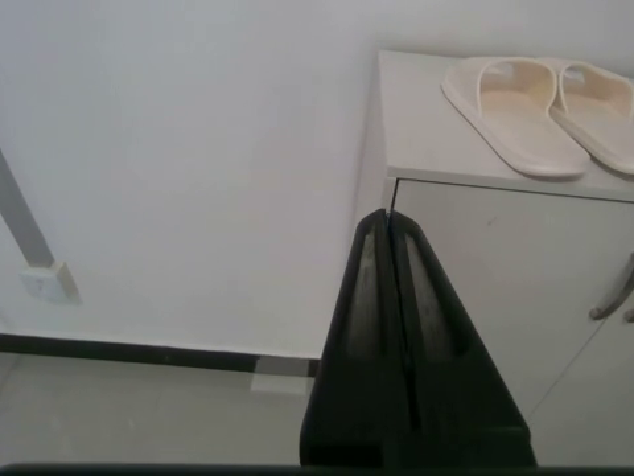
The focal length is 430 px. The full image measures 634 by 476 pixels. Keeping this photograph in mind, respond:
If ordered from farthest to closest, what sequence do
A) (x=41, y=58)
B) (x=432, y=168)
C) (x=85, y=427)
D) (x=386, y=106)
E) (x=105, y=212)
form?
(x=85, y=427) > (x=105, y=212) > (x=41, y=58) > (x=386, y=106) > (x=432, y=168)

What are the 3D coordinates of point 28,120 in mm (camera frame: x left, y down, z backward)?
(401, -163, -629)

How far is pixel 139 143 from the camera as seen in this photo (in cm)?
63.8

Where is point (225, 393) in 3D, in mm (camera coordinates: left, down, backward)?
(198, 336, -943)

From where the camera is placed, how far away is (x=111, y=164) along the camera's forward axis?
0.663 metres

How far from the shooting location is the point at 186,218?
71.8 cm

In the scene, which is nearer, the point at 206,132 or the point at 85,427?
the point at 206,132

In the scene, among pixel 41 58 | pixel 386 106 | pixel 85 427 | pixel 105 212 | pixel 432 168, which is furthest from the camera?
pixel 85 427

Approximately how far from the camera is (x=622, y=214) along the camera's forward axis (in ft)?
1.090

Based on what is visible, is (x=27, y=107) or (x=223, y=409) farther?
(x=223, y=409)

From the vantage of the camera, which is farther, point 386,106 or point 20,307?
point 20,307

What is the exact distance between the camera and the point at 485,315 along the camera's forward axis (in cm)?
41.9

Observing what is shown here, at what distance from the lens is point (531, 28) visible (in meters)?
0.511

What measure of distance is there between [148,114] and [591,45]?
59.2 centimetres

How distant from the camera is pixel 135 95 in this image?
594 millimetres

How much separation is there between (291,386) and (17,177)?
0.641 metres

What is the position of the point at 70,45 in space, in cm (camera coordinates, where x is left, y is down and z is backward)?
(30.7, -24.1, -56.1)

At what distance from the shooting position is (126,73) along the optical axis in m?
0.576

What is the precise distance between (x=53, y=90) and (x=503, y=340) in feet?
2.129

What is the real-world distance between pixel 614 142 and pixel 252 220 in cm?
51.5

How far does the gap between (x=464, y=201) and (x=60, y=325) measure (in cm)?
89.4

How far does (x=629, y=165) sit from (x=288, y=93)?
0.407 metres

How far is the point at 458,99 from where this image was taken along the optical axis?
0.386 m
